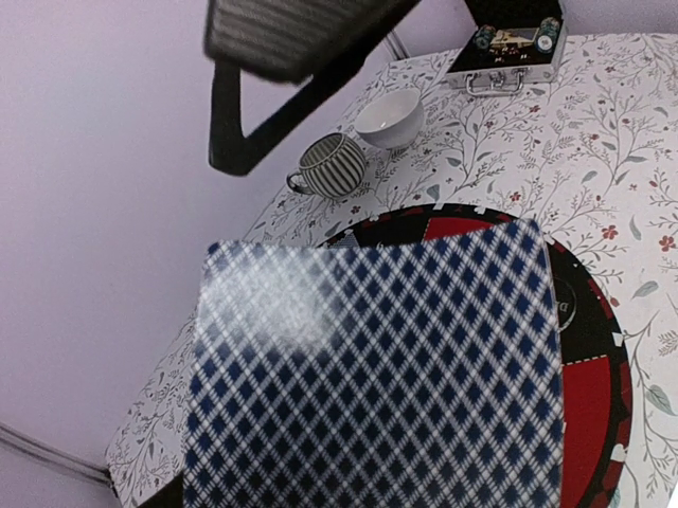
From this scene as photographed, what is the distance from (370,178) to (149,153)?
14.45 inches

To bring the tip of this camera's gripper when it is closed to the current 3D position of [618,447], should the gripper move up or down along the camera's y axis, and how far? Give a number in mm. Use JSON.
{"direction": "down", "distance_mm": 94}

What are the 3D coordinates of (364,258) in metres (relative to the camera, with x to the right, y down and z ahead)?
(0.005, 0.002, 0.063)

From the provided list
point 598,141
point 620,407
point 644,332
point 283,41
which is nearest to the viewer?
point 283,41

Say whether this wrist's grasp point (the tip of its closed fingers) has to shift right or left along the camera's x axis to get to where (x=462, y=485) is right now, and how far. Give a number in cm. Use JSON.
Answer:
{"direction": "right", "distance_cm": 1.8}

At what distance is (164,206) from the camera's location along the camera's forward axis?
0.57 metres

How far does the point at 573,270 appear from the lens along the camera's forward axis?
0.29 meters

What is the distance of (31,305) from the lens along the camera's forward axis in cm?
42.4

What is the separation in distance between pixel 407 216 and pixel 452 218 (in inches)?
2.57

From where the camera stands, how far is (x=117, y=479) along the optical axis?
0.45m

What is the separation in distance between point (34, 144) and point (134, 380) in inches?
17.22

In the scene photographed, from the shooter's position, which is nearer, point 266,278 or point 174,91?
point 266,278

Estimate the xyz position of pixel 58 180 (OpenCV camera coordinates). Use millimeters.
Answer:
(-426, -106, 436)

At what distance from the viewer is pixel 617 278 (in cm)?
25.9

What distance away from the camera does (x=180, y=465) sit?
1.329ft

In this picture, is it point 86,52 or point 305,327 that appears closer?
point 305,327

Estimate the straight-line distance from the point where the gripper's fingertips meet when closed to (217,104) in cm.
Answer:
12.0

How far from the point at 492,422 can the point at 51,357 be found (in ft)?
2.16

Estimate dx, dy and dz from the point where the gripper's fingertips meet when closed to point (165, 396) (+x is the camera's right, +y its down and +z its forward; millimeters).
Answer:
(-279, 190, 421)

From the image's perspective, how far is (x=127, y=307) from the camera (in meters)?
0.54

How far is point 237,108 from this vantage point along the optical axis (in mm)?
127

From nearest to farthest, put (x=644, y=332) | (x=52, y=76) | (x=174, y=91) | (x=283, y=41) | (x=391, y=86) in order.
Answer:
(x=283, y=41) < (x=644, y=332) < (x=52, y=76) < (x=174, y=91) < (x=391, y=86)

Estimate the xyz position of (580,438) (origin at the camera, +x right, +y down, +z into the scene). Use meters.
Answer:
(0.185, 0.144, 0.205)

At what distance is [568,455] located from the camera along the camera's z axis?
0.663ft

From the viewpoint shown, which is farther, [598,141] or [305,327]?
[598,141]

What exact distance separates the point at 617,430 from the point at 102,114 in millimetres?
732

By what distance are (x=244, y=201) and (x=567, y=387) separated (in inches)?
23.51
